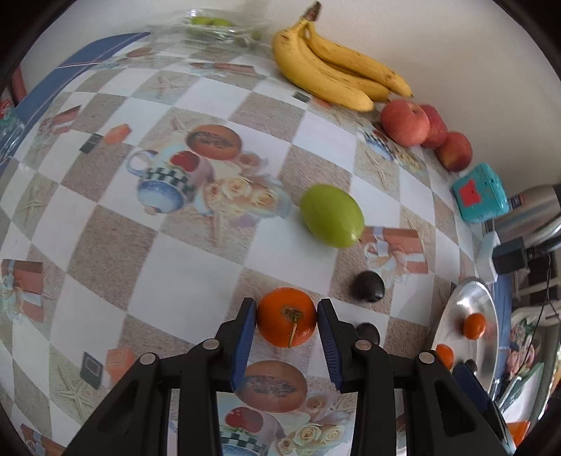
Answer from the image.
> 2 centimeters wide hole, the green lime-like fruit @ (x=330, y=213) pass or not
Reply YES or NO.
NO
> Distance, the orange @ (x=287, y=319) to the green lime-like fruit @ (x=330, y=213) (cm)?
about 7.4 centimeters
